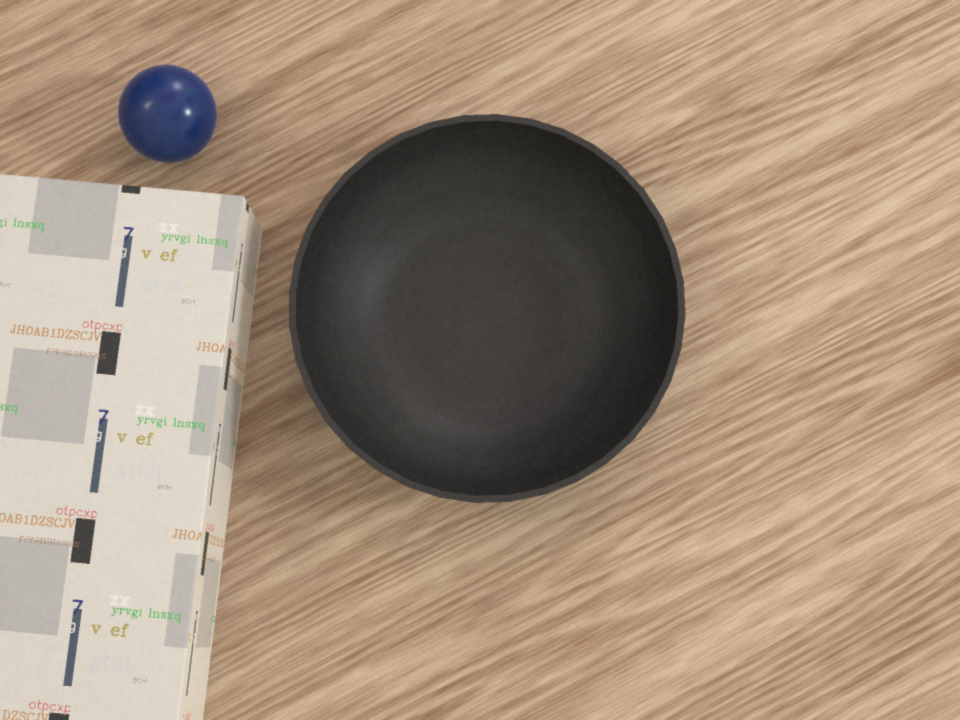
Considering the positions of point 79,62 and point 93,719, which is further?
point 79,62

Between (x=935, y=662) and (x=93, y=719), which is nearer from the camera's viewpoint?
(x=93, y=719)

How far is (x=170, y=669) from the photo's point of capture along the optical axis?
639mm

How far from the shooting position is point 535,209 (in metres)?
0.719

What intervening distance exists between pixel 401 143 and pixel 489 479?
151 mm

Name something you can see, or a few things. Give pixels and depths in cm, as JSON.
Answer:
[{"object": "bowl", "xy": [486, 308], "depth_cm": 71.8}]

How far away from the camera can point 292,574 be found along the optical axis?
27.65 inches

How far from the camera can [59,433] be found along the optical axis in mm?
656

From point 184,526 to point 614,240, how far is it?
0.226 metres

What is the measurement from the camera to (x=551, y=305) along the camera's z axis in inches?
28.27

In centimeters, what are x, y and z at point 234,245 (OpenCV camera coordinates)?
(-10.4, -4.8, 66.9)

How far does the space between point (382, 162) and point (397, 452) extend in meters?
0.127

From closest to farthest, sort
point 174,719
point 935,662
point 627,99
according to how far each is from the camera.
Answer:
point 174,719 → point 935,662 → point 627,99

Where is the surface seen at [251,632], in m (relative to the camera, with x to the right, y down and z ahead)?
(-0.101, 0.120, 0.698)

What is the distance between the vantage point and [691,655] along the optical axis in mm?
695

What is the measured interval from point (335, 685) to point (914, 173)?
0.351 meters

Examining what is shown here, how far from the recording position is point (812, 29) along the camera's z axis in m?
0.744

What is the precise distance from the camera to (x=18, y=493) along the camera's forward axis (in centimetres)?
65.1
